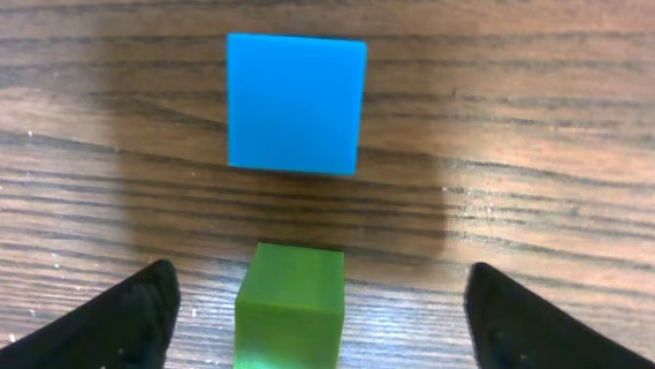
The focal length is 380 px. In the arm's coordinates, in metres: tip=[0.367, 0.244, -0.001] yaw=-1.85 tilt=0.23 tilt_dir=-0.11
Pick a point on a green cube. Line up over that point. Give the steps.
Green cube: at (289, 310)
Spot straight below the gripper: (320, 281)
Offset right in the image ≈ -0.007 m
Offset up in the image ≈ -0.001 m
Image right, in the arm's axes = (cos(yaw), sin(yaw)) = (cos(-1.85), sin(-1.85)) = (-0.276, -0.961)
Image up, in the arm's axes = (-sin(yaw), cos(yaw)) = (0.961, -0.276)
Move = offset right × image right + offset up × image up = -0.007 × (-0.276, -0.961) + (-0.001) × (0.961, -0.276) = (0.001, 0.007) m
New position = tip + move = (0.367, 0.244) + (0.001, 0.007) = (0.368, 0.251) m
Distance to move = √(0.001² + 0.007²) = 0.007 m
Lined up to begin with (within 0.02 m)? 0.007 < 0.02, so yes
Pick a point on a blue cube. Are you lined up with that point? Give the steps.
Blue cube: at (296, 75)
Spot straight below the gripper: (320, 281)
Offset right in the image ≈ -0.006 m
Offset up in the image ≈ 0.052 m
Image right, in the arm's axes = (cos(yaw), sin(yaw)) = (cos(-1.85), sin(-1.85)) = (-0.276, -0.961)
Image up, in the arm's axes = (-sin(yaw), cos(yaw)) = (0.961, -0.276)
Move = offset right × image right + offset up × image up = -0.006 × (-0.276, -0.961) + 0.052 × (0.961, -0.276) = (0.052, -0.009) m
New position = tip + move = (0.367, 0.244) + (0.052, -0.009) = (0.419, 0.235) m
Distance to move = √(0.052² + (-0.009)²) = 0.053 m
Lined up (within 0.02 m)? 0.053 ≥ 0.02, so no
